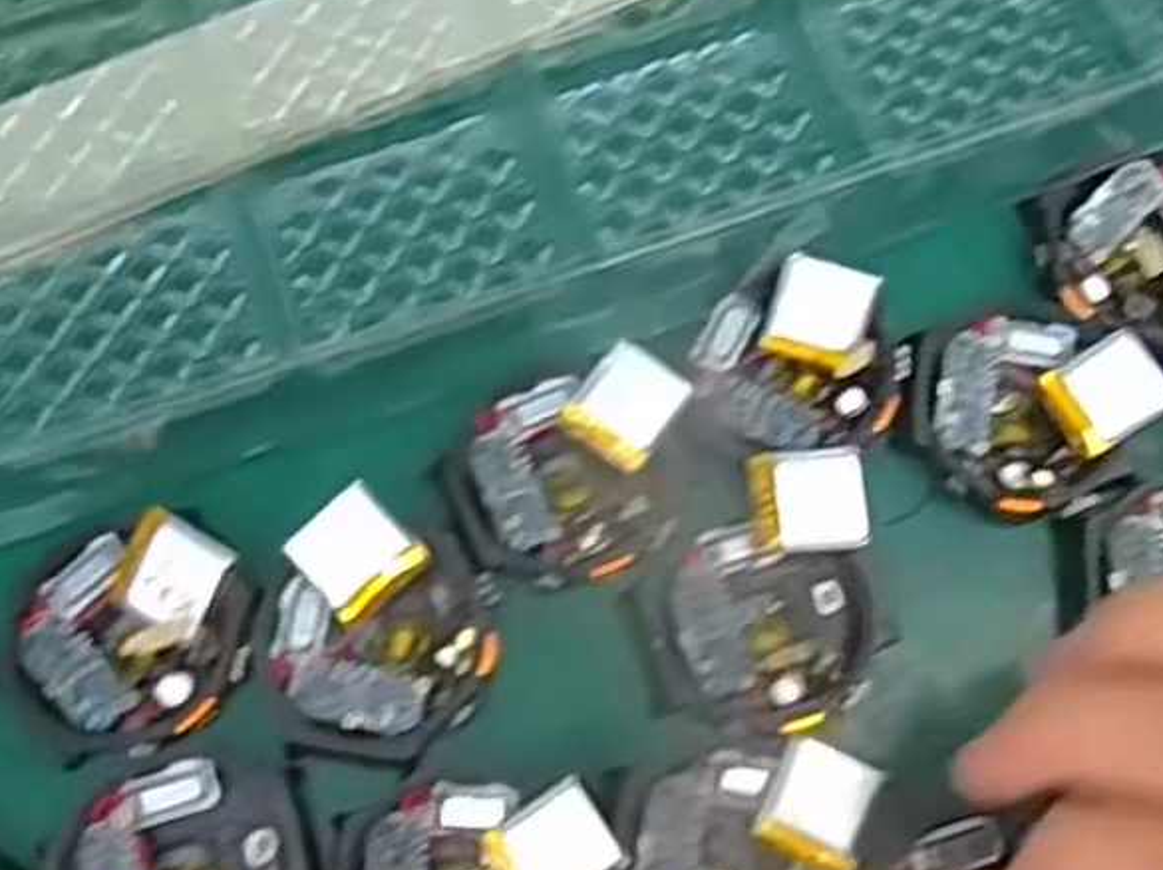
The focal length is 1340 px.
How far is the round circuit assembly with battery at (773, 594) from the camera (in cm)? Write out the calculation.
Endpoints: (766, 453), (766, 732)
Physical span ~ 6.0 cm
Span in the image = 732 - 453 = 279 px
Distance from the camera = focal length * physical span / span in the image = 1340 * 6.0 / 279 = 28.8 cm
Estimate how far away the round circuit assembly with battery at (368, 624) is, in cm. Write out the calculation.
Endpoints: (365, 482), (365, 762)
Physical span ~ 5.9 cm
Span in the image = 762 - 482 = 280 px
Distance from the camera = focal length * physical span / span in the image = 1340 * 5.9 / 280 = 28.2 cm
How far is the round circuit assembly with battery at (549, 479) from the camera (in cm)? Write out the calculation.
Endpoints: (436, 470), (679, 470)
Physical span ~ 5.3 cm
Span in the image = 679 - 436 = 243 px
Distance from the camera = focal length * physical span / span in the image = 1340 * 5.3 / 243 = 29.2 cm
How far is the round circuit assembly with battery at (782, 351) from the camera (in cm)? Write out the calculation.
Endpoints: (689, 356), (897, 356)
Physical span ~ 4.7 cm
Span in the image = 897 - 689 = 208 px
Distance from the camera = focal length * physical span / span in the image = 1340 * 4.7 / 208 = 30.3 cm
